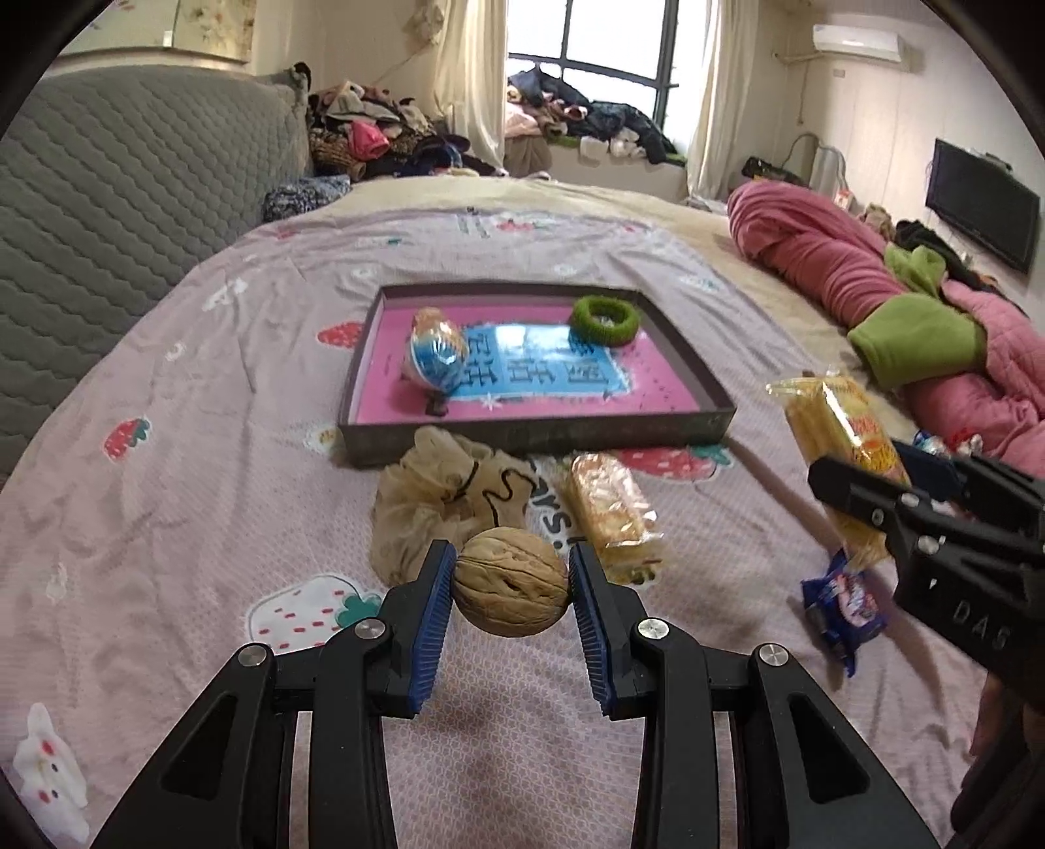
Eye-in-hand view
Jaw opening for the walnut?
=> About 31 mm
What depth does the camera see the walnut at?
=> About 105 mm
